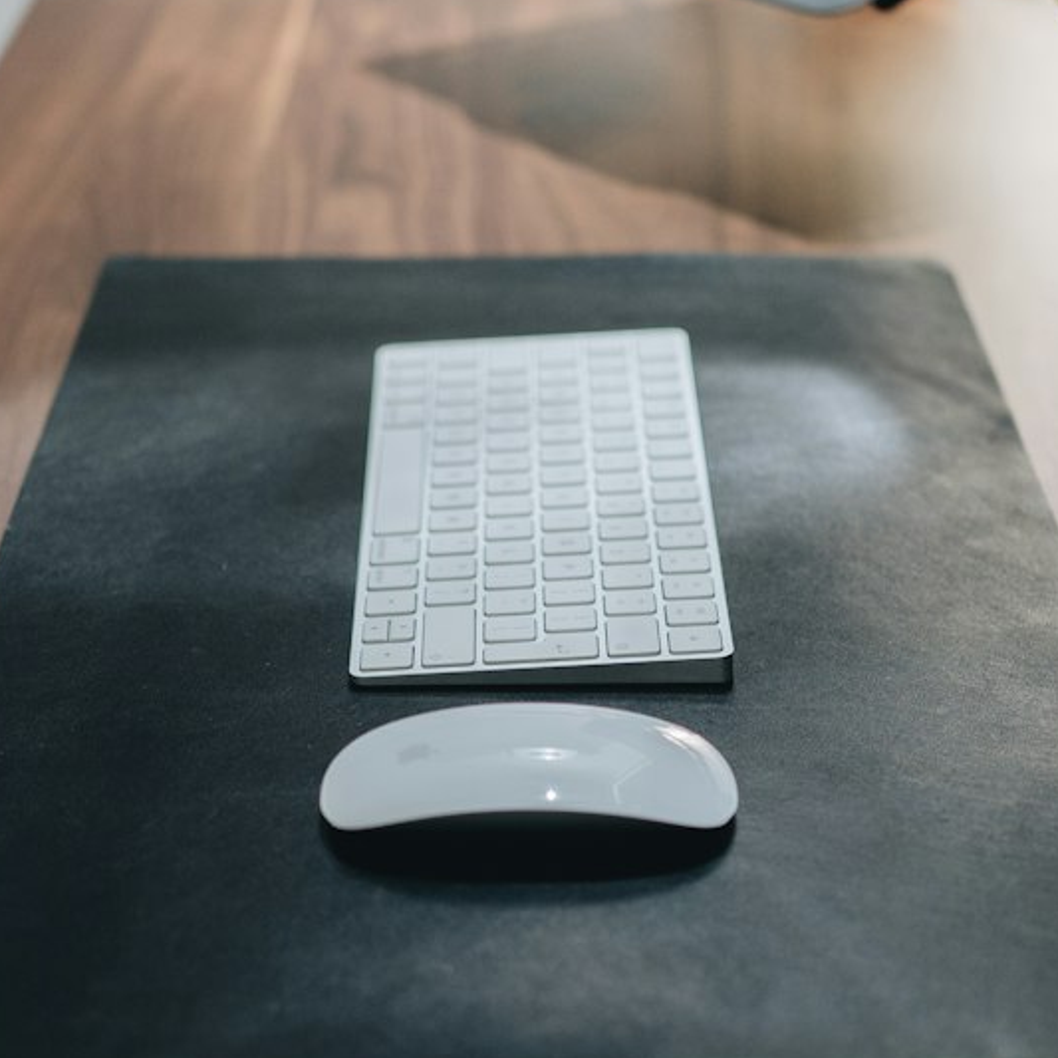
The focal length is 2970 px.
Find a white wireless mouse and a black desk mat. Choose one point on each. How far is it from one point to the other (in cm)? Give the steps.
White wireless mouse: at (530, 771), depth: about 84.5 cm
Black desk mat: at (235, 709), depth: about 90.9 cm
Difference in the image plane: about 9.2 cm
Depth difference = 90.9 - 84.5 = 6.4 cm
Distance = sqrt(difference in the image plane^2 + depth difference^2) = sqrt(9.2^2 + 6.4^2) = 11.2 cm
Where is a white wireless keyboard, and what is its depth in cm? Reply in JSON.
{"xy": [538, 519], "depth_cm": 97.9}
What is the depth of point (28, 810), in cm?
87.4
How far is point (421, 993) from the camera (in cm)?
81.1
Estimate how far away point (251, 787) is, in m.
0.879
